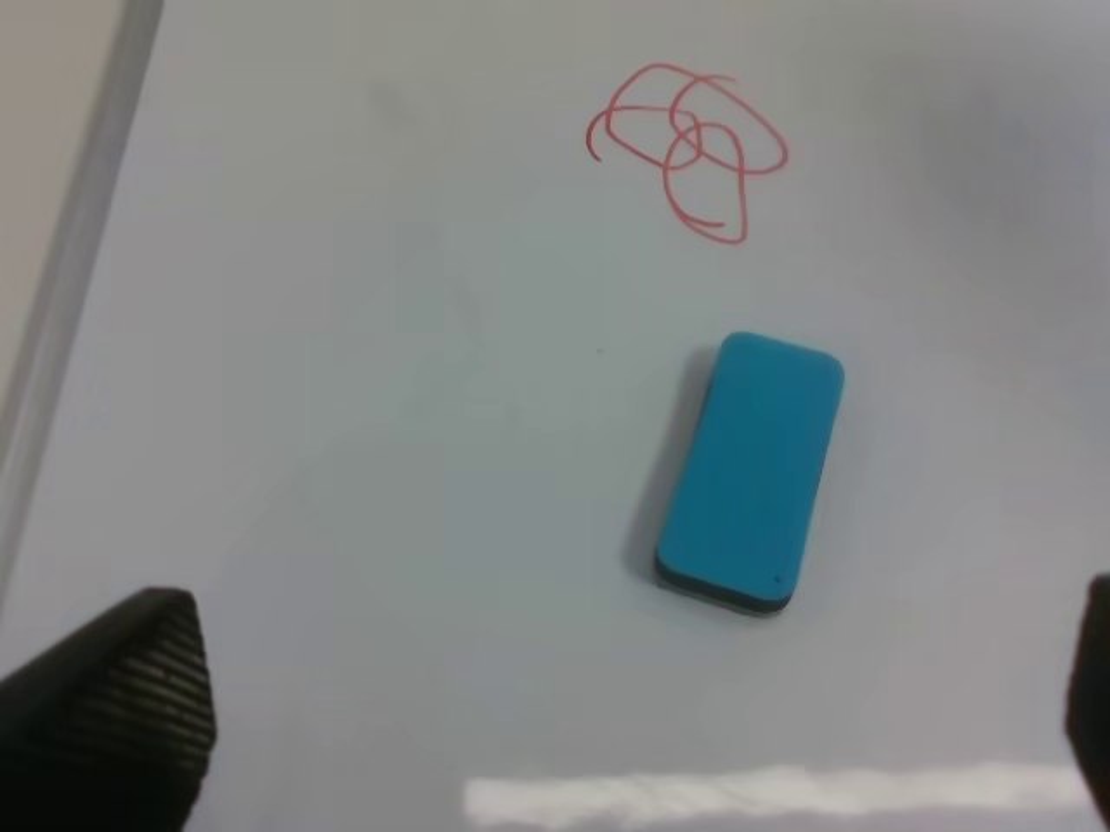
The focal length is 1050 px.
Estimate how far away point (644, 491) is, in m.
0.408
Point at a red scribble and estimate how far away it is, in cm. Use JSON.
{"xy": [687, 134], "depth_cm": 48.8}
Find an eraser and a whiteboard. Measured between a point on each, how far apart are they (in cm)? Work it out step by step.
Eraser: at (731, 546), depth ≈ 38.3 cm
Whiteboard: at (399, 338), depth ≈ 43.4 cm
Difference in the image plane ≈ 15.0 cm
Depth difference = 43.4 - 38.3 = 5.1 cm
Total distance = √(difference in the image plane² + depth difference²) = √(15.0² + 5.1²) = 15.8 cm
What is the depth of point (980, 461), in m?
0.419
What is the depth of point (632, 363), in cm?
43.4
